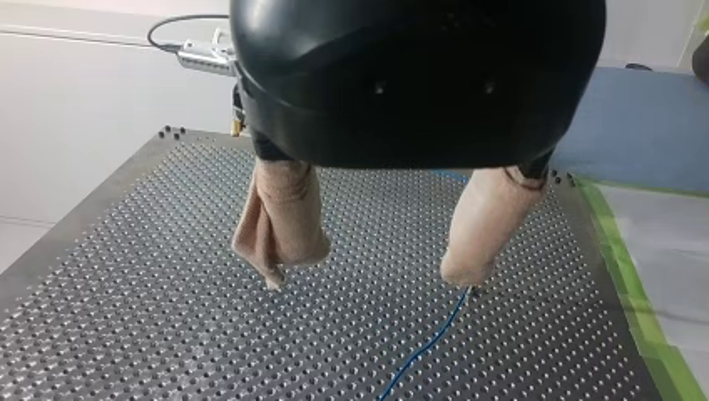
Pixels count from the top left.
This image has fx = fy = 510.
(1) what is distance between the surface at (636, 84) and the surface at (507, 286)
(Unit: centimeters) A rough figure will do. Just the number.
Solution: 89
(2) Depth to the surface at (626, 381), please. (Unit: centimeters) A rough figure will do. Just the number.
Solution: 57
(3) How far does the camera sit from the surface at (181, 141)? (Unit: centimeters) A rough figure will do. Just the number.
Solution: 98
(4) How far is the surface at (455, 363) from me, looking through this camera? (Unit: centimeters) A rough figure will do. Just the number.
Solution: 57
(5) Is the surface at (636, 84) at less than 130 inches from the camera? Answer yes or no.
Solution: yes
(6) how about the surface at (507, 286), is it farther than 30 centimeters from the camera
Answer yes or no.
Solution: yes
